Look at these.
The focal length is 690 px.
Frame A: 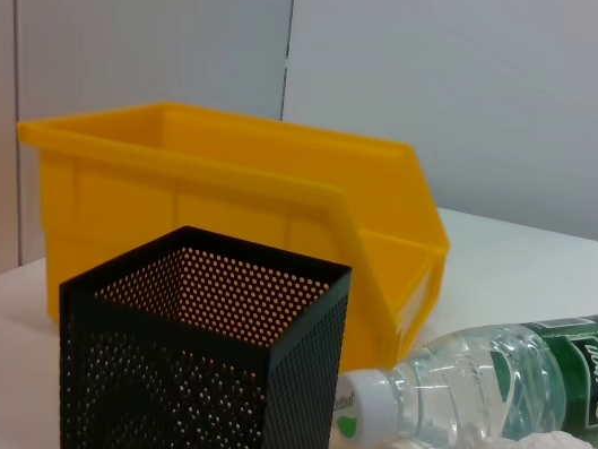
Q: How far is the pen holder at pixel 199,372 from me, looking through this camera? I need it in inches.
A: 7.9 inches
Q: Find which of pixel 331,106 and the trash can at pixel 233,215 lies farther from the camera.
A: pixel 331,106
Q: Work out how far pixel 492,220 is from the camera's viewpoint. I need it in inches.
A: 28.8 inches
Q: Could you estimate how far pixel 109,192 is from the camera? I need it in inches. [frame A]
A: 15.3 inches
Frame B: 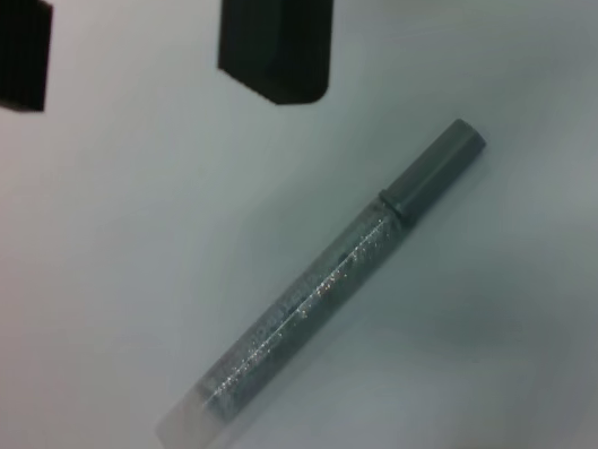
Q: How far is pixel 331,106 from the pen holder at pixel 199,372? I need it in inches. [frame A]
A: 25.4 inches
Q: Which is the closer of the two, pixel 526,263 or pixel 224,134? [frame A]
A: pixel 224,134
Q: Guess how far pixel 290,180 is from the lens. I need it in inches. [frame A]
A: 13.1 inches
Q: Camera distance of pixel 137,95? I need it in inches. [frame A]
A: 22.4 inches
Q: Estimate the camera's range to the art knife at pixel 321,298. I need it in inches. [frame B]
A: 7.8 inches
